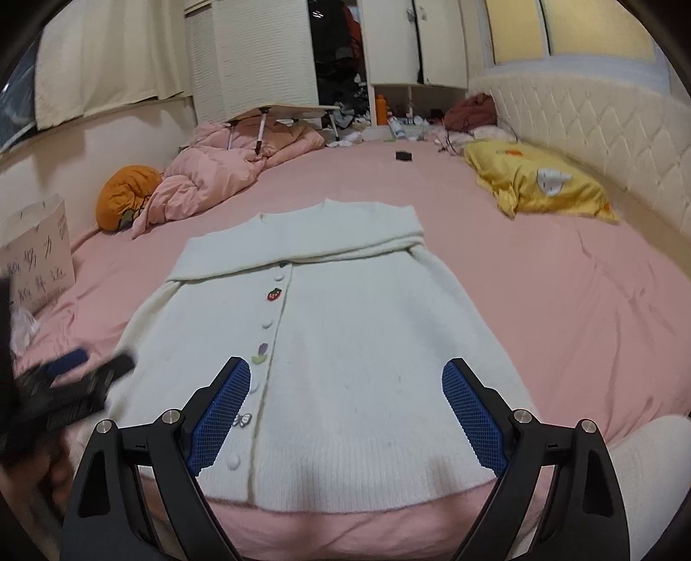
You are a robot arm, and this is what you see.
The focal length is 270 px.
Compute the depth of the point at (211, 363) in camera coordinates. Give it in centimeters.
26.7 cm
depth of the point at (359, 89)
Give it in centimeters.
142.5 cm
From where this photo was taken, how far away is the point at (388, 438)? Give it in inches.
7.4 in
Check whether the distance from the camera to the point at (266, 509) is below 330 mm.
Yes
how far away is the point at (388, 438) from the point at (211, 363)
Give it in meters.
0.205 m
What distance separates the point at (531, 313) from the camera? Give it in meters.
0.278 m
